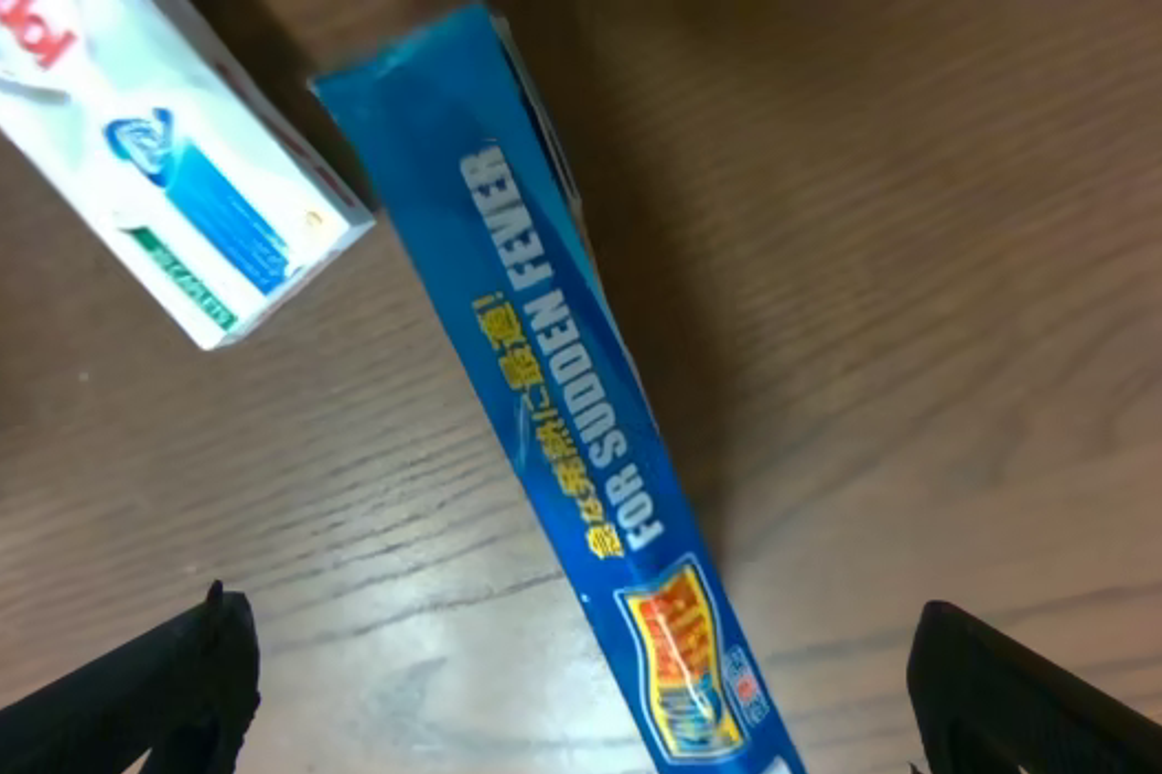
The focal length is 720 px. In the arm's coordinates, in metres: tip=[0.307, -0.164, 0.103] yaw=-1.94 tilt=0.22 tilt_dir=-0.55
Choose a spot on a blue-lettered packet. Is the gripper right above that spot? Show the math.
Blue-lettered packet: at (693, 702)
Spot straight below the gripper: (578, 608)
Error right in the picture ≈ 0.018 m
Error up in the picture ≈ -0.016 m
Picture right, in the arm's axes = (cos(yaw), sin(yaw)) = (cos(-1.94), sin(-1.94)) = (-0.361, -0.933)
Picture up, in the arm's axes = (-sin(yaw), cos(yaw)) = (0.933, -0.361)
Move = error right · picture right + error up · picture up = 0.018 · (-0.361, -0.933) + (-0.016) · (0.933, -0.361) = (-0.021, -0.011) m
New position = tip + move = (0.307, -0.164) + (-0.021, -0.011) = (0.286, -0.175) m
Length of the move = √((-0.021)² + (-0.011)²) = 0.024 m
Lined up (within 0.02 m)? 0.024 ≥ 0.02, so no
